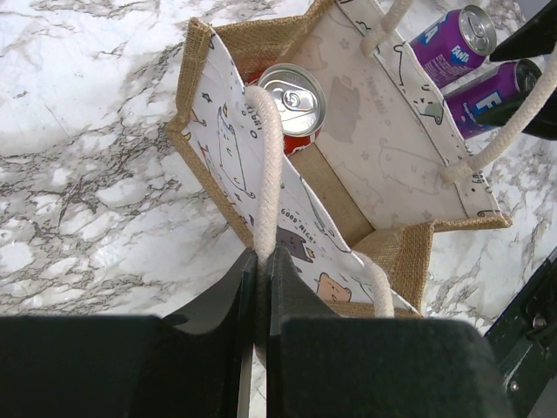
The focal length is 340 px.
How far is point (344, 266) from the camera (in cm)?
21.3
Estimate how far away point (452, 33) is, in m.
0.33
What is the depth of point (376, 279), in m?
0.18
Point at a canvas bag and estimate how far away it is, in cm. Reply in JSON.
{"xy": [224, 54], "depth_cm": 18.3}
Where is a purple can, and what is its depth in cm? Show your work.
Position in the image: (453, 47)
Opposite edges: (440, 19), (473, 69)
Size in pixels = sqrt((473 - 440)^2 + (69 - 19)^2) = 60 px
Physical size: about 6.1 cm
Depth = focal length * physical size / size in pixels = 340 * 6.1 / 60 = 34.6 cm
